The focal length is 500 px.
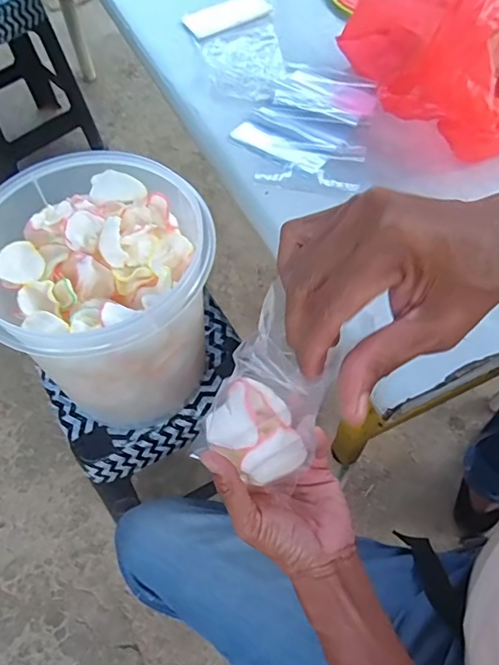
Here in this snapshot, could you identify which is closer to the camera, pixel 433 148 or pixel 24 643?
pixel 433 148

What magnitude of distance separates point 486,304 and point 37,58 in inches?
68.43

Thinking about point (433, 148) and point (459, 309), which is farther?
point (433, 148)

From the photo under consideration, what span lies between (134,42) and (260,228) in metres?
0.432

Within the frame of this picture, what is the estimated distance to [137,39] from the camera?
77.5 cm

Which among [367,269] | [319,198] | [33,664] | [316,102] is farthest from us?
[33,664]

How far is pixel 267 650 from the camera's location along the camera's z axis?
456mm

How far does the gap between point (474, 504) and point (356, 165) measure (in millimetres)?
707

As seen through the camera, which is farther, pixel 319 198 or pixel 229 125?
pixel 229 125

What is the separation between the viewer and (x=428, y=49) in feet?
1.877

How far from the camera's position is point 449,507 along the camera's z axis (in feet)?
3.406

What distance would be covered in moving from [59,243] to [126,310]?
13.4 centimetres

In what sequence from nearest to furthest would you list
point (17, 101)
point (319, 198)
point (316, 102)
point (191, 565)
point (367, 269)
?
point (367, 269), point (191, 565), point (319, 198), point (316, 102), point (17, 101)

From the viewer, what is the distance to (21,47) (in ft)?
5.010

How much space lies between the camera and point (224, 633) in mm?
476

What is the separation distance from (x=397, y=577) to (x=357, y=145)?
476 millimetres

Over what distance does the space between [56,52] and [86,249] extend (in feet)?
3.661

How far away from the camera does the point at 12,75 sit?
1564 mm

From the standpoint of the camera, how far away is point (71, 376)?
0.520 m

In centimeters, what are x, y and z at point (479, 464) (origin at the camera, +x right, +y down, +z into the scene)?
(41.8, 24.3, 91.9)

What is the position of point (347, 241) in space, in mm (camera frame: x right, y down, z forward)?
(47, -44, 249)

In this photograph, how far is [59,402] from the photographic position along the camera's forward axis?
0.670m

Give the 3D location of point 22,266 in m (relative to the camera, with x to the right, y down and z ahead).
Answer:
(-0.246, -0.070, 0.528)
